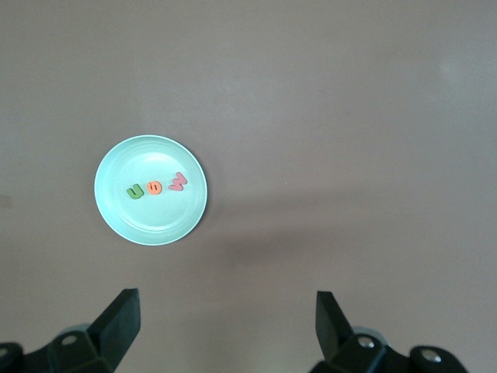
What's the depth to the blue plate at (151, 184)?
About 546 mm from the camera.
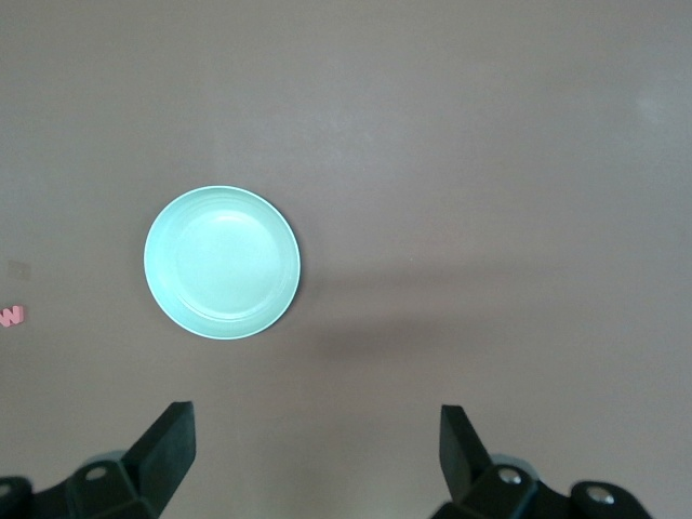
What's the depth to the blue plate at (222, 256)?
About 549 mm from the camera.
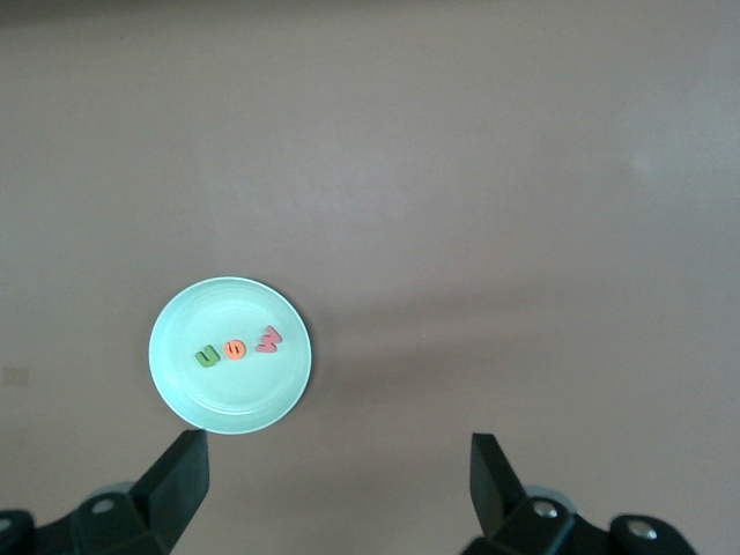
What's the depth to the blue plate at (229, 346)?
About 564 mm from the camera.
